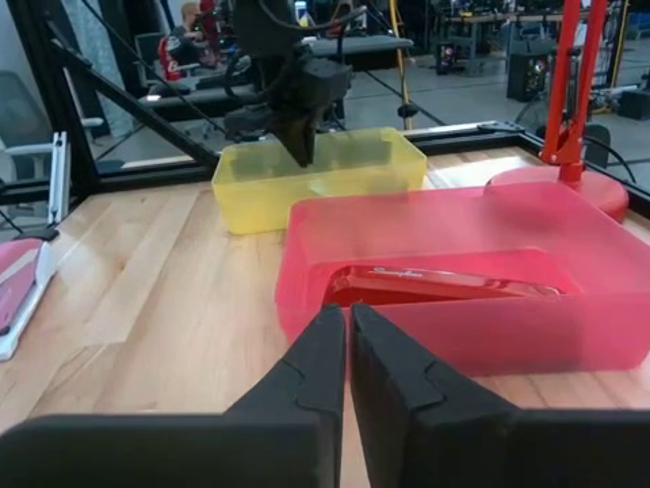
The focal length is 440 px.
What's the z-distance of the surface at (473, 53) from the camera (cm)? Looks like 548.0 cm.
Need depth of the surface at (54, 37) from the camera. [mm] The surface at (54, 37) sits about 615 mm away.
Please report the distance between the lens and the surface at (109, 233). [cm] Roughly 57.1 cm.
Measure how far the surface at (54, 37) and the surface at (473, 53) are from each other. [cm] Around 572.6 cm, point to point.
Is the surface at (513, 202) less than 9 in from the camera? No
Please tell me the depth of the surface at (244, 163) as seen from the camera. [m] 0.644 m.
